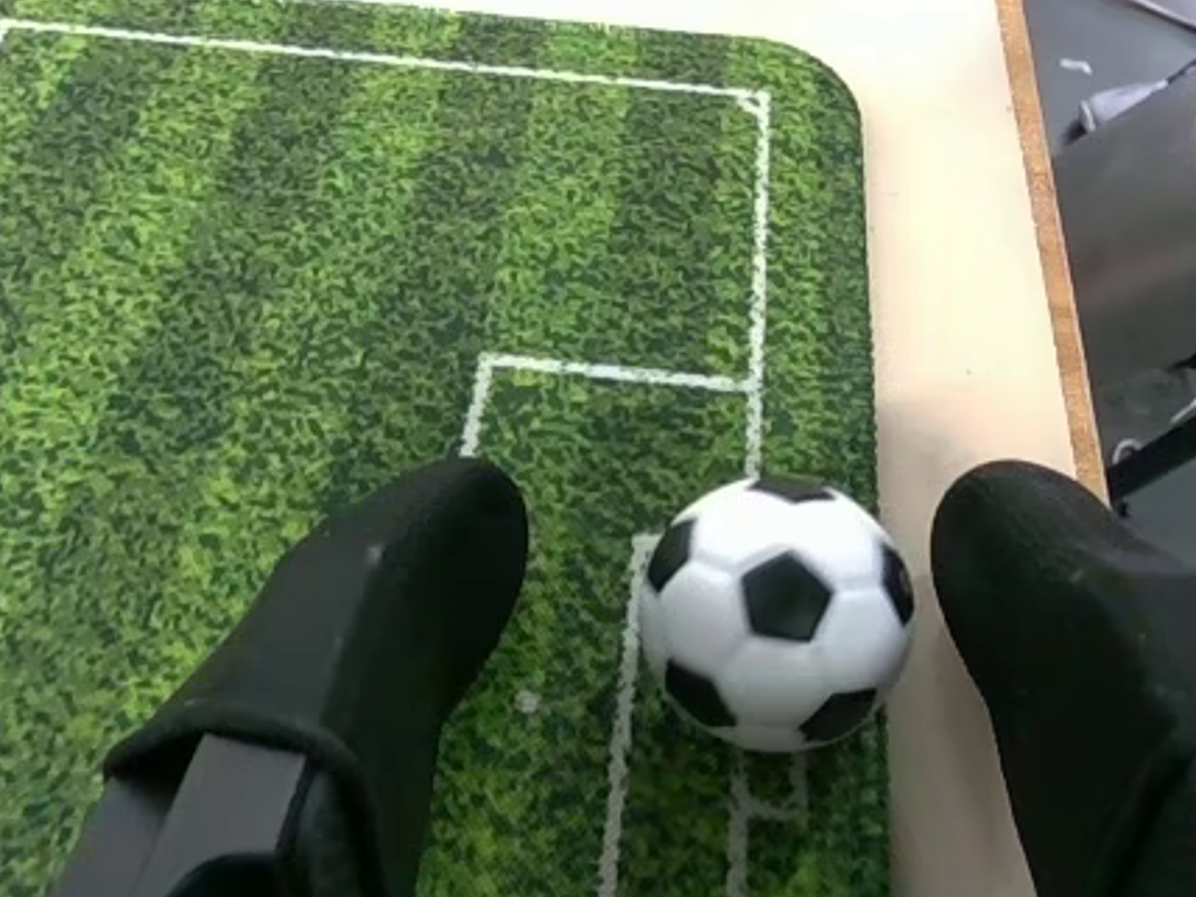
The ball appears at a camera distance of 9 centimeters.
